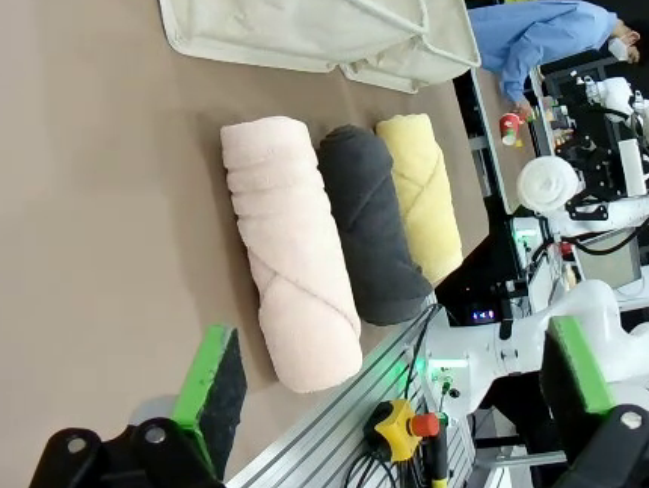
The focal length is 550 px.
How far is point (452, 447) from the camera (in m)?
1.035
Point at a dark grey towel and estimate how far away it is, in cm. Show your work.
Position in the image: (391, 287)
Endpoints: (347, 125), (399, 320)
Size in pixels = √((399 − 347)² + (320 − 125)²) = 202 px
Real size ≈ 20.6 cm
Distance = focal length × real size ÷ size in pixels = 550 × 20.6 ÷ 202 = 56.1 cm
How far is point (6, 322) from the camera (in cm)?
23.2
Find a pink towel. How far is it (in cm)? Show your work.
Position in the image: (287, 227)
Endpoints: (259, 121), (325, 387)
Size in pixels = √((325 − 259)² + (387 − 121)²) = 274 px
Real size ≈ 21.0 cm
Distance = focal length × real size ÷ size in pixels = 550 × 21.0 ÷ 274 = 42.2 cm
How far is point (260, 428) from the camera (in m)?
0.395
